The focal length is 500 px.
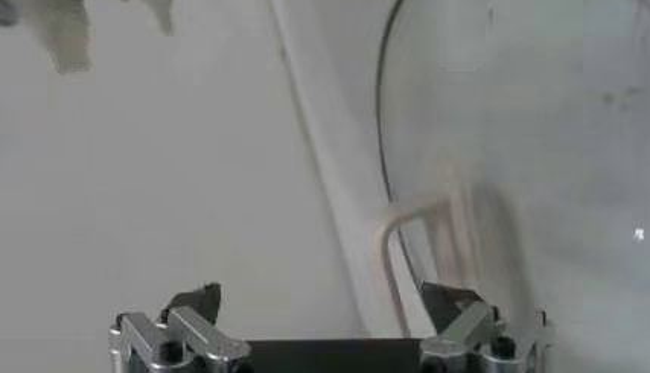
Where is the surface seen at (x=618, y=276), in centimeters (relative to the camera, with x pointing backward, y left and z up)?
(-19.2, -10.9, -3.3)

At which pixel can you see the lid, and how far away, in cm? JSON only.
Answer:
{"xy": [597, 178], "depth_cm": 18.6}

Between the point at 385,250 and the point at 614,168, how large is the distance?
11.59 inches

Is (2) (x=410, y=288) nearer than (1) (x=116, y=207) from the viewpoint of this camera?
Yes

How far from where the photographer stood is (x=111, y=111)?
21.94 inches

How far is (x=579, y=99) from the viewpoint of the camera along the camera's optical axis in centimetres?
18.2

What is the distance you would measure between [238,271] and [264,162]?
0.140 m

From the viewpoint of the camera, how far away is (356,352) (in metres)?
0.170

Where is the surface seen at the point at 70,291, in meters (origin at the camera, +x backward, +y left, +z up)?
(-0.573, 0.300, -0.124)

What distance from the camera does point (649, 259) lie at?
0.580ft

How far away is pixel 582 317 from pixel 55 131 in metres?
0.539

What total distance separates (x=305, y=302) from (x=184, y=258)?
16.4 cm

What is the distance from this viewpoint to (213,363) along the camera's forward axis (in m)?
0.157

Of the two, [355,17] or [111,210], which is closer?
[355,17]

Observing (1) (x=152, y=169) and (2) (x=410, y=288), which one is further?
(1) (x=152, y=169)

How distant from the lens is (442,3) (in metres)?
0.240

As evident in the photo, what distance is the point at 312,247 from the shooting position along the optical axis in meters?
0.642

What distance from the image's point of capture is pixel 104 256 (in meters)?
0.577
